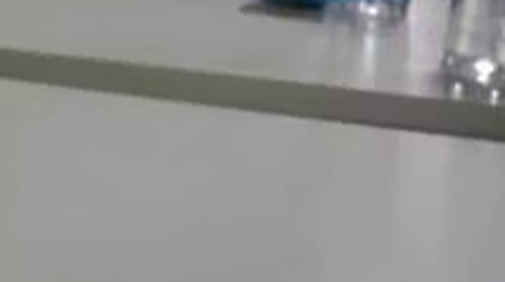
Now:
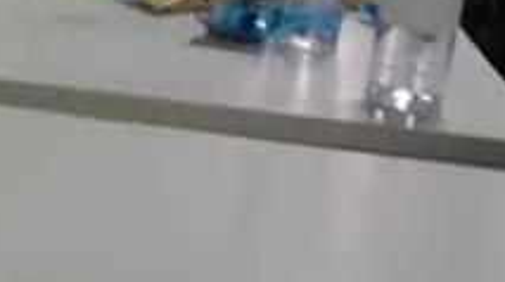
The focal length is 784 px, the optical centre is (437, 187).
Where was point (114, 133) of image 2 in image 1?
[140, 112]
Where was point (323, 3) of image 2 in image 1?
out of view
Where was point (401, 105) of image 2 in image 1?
[483, 77]
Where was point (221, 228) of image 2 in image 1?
[259, 232]
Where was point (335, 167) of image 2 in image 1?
[404, 152]
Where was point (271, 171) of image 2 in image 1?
[326, 158]
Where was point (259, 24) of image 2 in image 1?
out of view
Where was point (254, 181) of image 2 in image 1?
[305, 170]
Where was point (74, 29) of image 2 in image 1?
out of view
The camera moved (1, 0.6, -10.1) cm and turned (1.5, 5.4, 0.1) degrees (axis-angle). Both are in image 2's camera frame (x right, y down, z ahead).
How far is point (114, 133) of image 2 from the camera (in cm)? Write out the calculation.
Same point in image 1: (140, 112)
Lens distortion: small
Corrected for the turn = (140, 112) rotated by (-1.5, -5.4, -0.1) degrees = (53, 131)
Parallax in x = 53 - 114 = -61 px
Pixels from centre = 53 - 437 = -384 px
Depth = (focal length * move right - pixels from centre * move ahead) / parallax = (784 * 1 - (-384) * (-10.1)) / (-61) = (784 - 3878.4) / (-61) = -3094.4 / (-61) = 50.7 cm
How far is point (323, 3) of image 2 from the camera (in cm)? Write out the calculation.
Same point in image 1: out of view, so can't triangulate
Depth by eye ≈ 75.3 cm
